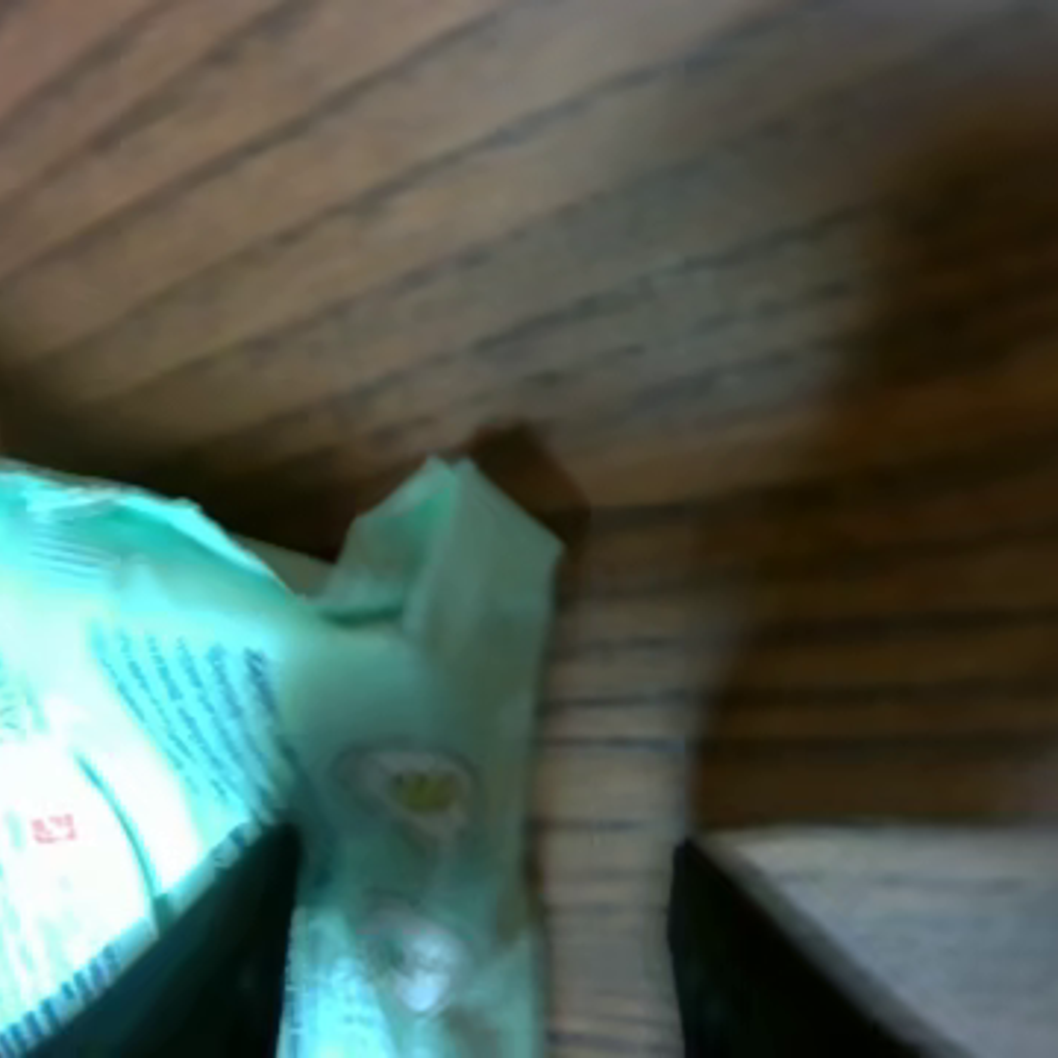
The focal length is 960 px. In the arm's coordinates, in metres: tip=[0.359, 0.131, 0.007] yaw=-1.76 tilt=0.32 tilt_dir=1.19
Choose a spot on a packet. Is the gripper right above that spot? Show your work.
Packet: pixel (160, 686)
Going straight down, the gripper lands at: (493, 861)
Error right in the image ~ -0.032 m
Error up in the image ~ 0.018 m
Image right, in the arm's axes = (cos(yaw), sin(yaw)) = (cos(-1.76), sin(-1.76)) = (-0.188, -0.982)
Image up, in the arm's axes = (-sin(yaw), cos(yaw)) = (0.982, -0.188)
Move = error right * image right + error up * image up = -0.032 * (-0.188, -0.982) + 0.018 * (0.982, -0.188) = (0.024, 0.028) m
New position = tip + move = (0.359, 0.131) + (0.024, 0.028) = (0.383, 0.159) m
Length of the move = sqrt(0.024**2 + 0.028**2) = 0.037 m
Lined up (within 0.02 m)? 0.037 >= 0.02, so no
